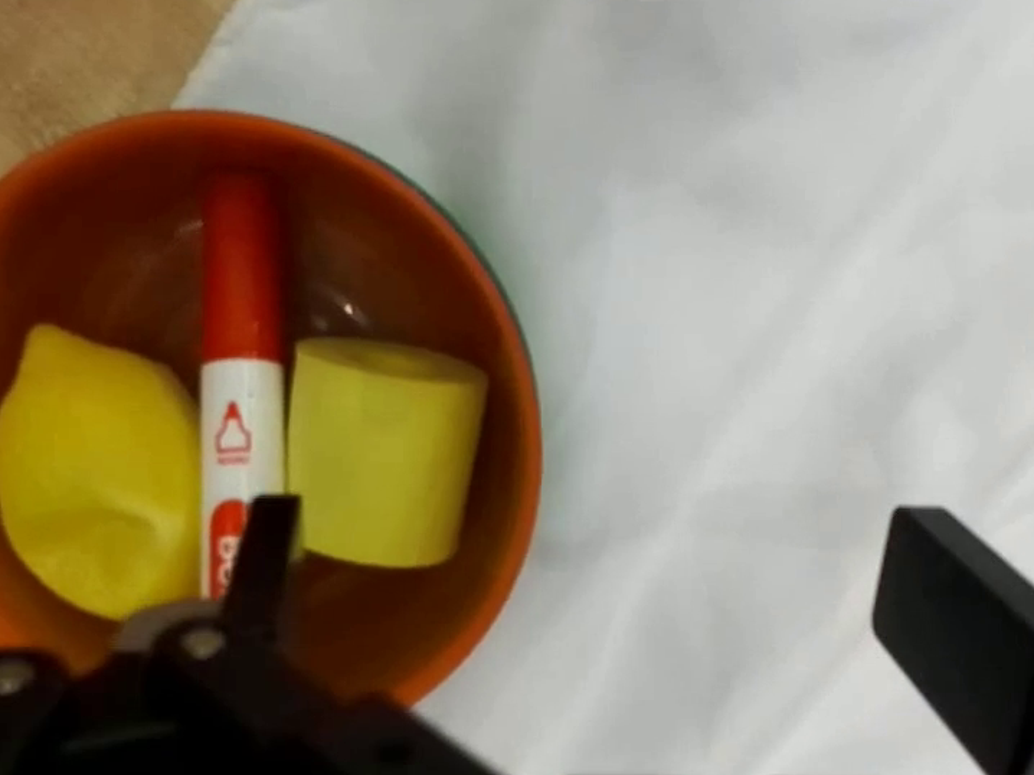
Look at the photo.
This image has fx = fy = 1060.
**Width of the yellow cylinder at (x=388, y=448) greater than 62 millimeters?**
no

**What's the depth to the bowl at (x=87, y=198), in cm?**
20.3 centimeters

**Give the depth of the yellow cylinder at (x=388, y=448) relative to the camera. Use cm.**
19.5 centimeters

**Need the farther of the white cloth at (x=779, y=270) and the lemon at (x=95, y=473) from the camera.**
the white cloth

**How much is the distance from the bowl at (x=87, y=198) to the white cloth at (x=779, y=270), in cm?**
15.0 centimeters

